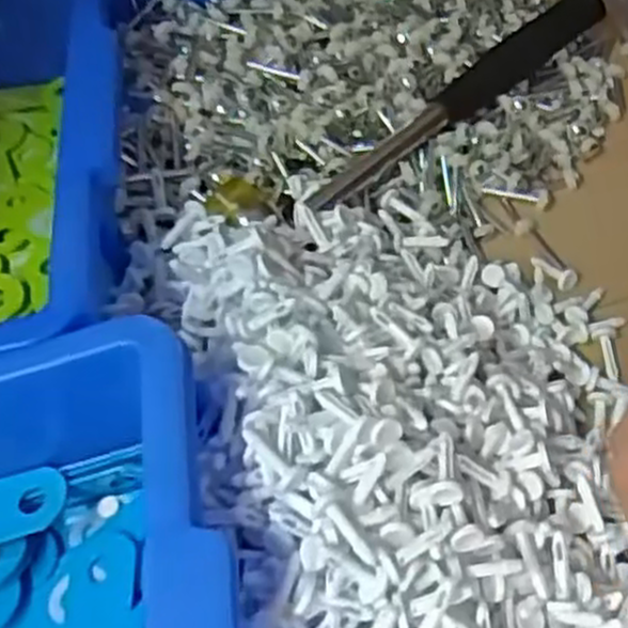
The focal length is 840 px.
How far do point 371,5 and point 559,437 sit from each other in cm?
27.6

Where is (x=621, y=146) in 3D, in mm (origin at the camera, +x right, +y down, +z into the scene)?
(159, -86, 409)

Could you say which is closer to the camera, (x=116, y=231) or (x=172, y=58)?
(x=116, y=231)

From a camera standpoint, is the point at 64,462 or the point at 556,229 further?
the point at 556,229

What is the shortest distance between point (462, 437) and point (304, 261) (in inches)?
3.85

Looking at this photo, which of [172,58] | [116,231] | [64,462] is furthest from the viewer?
[172,58]

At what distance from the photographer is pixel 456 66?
428 mm

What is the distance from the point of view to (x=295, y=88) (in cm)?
41.9

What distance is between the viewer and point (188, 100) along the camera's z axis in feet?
1.325

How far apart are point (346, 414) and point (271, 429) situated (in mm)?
26

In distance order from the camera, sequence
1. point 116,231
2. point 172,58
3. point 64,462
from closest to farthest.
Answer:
point 64,462
point 116,231
point 172,58

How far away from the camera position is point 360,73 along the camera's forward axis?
1.395ft

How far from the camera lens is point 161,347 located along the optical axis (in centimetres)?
28.2

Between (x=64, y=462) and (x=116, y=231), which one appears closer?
(x=64, y=462)

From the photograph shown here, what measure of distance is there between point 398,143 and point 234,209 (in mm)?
87

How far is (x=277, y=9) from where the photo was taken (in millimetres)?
440

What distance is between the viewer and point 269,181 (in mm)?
397

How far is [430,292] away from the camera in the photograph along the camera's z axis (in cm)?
34.6

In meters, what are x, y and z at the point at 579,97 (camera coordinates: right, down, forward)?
(0.142, -0.116, 0.423)

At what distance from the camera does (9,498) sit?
1.070ft

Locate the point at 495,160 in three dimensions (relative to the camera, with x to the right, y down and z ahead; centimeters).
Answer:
(8.8, -7.5, 39.7)

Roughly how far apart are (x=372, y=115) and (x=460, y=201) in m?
0.063

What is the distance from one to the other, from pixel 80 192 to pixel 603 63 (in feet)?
0.923
